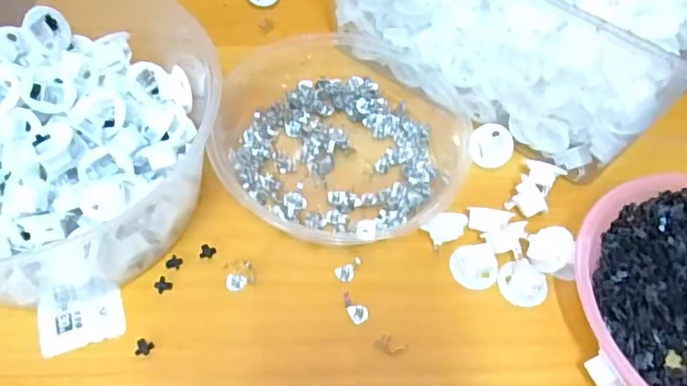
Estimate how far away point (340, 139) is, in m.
0.423
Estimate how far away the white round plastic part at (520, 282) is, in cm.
39.2
